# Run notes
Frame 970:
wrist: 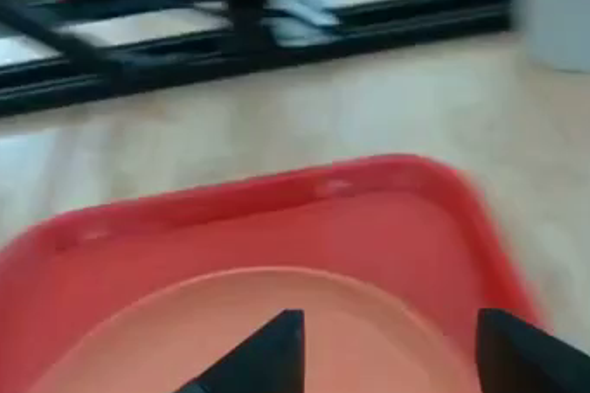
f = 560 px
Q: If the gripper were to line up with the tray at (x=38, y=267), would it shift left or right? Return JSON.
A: {"answer": "left"}
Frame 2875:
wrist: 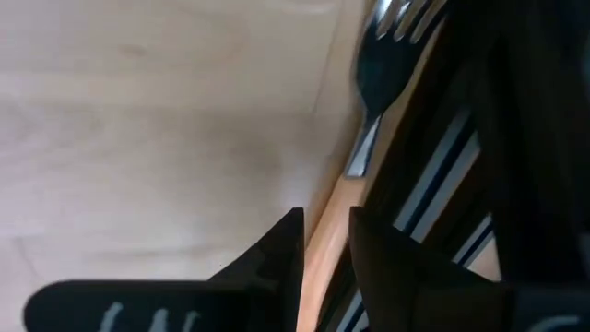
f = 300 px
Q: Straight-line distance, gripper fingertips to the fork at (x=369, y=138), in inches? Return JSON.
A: {"answer_in": 1.3}
